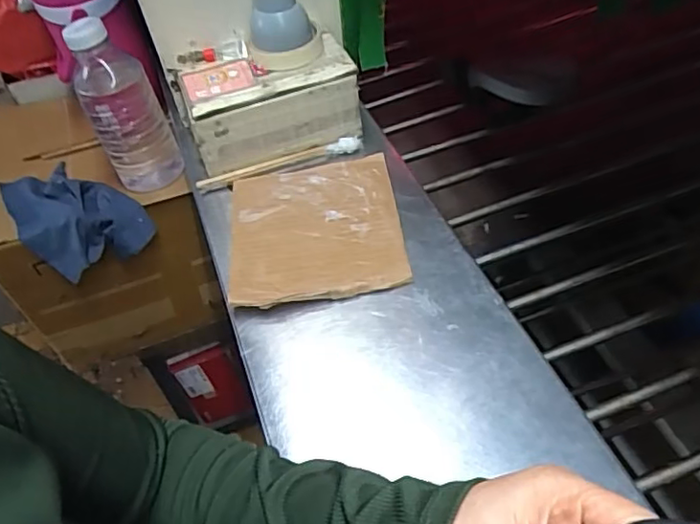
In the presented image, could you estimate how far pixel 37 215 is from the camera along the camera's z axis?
0.792 metres

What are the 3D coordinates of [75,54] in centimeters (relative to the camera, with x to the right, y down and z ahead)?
(-32.3, -24.3, 69.3)

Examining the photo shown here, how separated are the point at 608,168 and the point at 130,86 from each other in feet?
1.931

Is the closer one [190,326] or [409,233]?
[409,233]

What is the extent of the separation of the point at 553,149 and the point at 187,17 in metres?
0.474

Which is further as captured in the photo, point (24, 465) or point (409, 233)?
point (409, 233)

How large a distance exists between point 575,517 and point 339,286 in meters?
0.347

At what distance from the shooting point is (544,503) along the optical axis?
0.237 metres

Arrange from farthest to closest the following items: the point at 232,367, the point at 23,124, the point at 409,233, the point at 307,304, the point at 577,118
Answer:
1. the point at 232,367
2. the point at 23,124
3. the point at 577,118
4. the point at 409,233
5. the point at 307,304

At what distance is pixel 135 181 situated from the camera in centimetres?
81.0

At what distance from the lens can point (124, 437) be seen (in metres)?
0.334

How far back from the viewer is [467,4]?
40.54 inches

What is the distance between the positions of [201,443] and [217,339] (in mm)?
743

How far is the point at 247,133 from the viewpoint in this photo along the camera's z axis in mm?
665

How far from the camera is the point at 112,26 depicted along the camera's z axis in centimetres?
75.1

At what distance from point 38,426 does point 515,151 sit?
65.5 cm

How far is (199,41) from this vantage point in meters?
0.691

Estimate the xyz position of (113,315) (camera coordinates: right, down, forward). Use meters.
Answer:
(-0.371, 0.083, 0.926)

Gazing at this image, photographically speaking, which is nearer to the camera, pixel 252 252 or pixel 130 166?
pixel 252 252

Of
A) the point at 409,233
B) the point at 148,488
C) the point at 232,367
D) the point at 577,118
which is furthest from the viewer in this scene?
the point at 232,367

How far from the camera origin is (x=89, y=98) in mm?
715

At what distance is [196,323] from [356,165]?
0.480 meters

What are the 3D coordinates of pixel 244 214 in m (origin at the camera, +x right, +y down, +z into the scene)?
(-0.113, -0.051, 0.634)
